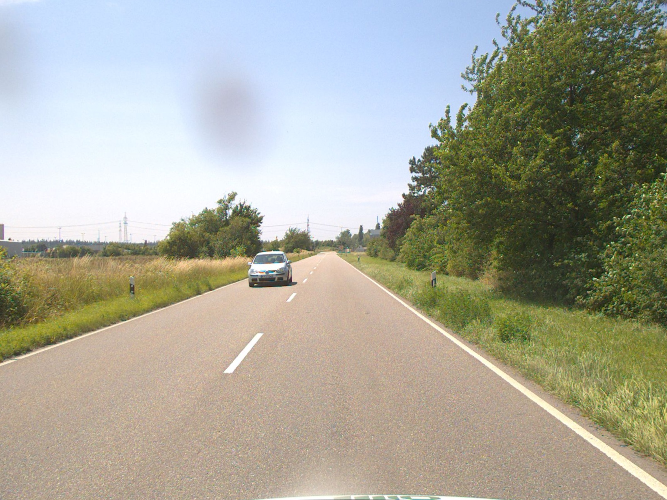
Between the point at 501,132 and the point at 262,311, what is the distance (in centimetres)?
1029

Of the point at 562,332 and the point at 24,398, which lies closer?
the point at 24,398

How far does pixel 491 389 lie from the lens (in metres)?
7.58

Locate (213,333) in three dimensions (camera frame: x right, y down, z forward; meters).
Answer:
(-2.25, 1.51, 12.73)

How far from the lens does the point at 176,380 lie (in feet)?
26.6

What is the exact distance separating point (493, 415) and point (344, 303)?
13.4 metres

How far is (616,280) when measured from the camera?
1599 cm

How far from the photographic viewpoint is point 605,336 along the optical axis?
11.7m

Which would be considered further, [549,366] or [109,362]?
[109,362]

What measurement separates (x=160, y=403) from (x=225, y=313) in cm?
1032

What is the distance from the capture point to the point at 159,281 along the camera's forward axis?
2742cm

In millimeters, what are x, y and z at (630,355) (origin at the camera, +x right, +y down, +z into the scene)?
(4285, 1451, 9600)

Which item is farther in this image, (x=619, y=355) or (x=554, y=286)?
(x=554, y=286)

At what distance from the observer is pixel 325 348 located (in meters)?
10.6

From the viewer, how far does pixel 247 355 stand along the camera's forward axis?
9911 mm

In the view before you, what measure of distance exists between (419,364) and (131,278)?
16896 mm

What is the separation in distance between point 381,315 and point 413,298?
4.17 m

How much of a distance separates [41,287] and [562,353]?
41.6ft

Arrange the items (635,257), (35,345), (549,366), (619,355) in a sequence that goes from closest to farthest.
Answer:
1. (549,366)
2. (619,355)
3. (35,345)
4. (635,257)

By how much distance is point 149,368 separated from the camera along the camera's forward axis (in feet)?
30.0

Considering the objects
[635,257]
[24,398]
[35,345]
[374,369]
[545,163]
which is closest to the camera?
[24,398]

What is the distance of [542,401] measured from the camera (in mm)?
6871

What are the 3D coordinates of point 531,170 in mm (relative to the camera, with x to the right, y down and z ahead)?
(5615, -2152, 18918)
